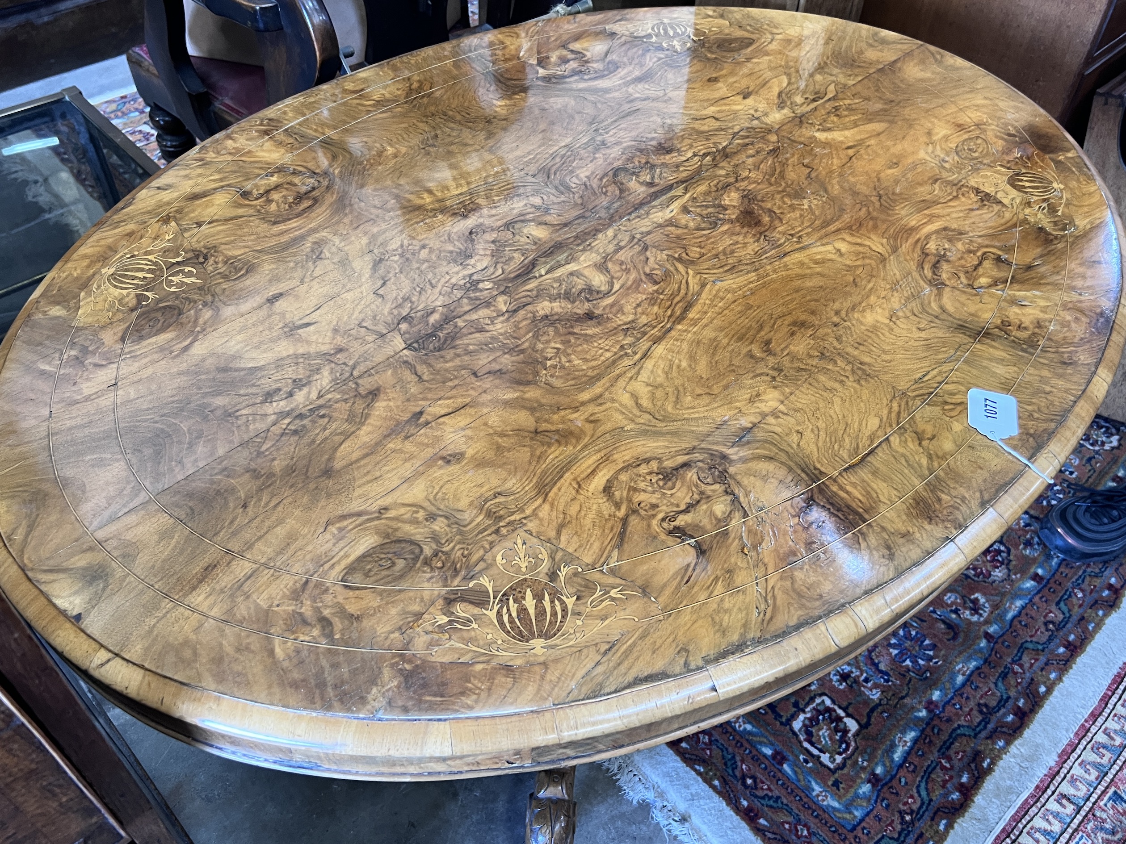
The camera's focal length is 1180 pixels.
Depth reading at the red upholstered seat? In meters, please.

2.7 m.

